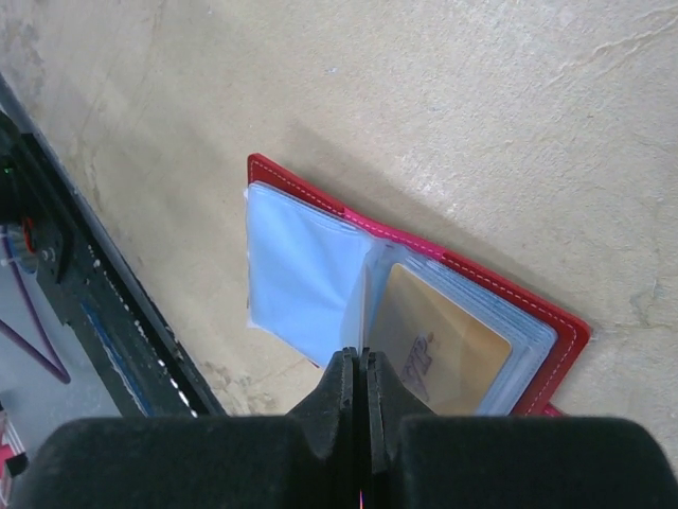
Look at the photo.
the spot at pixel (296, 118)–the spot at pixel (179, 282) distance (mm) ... 165
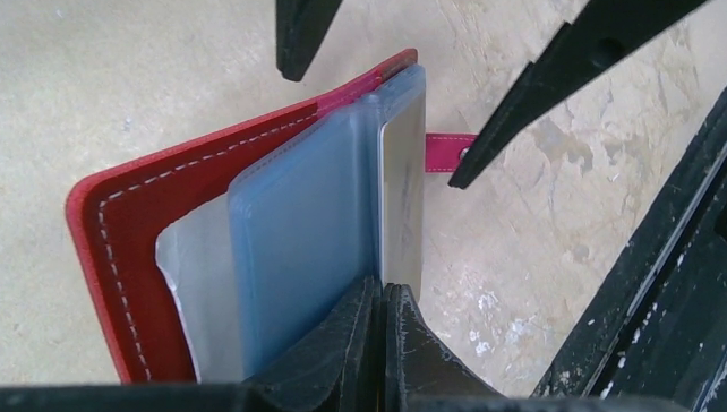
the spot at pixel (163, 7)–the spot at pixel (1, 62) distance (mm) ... 72
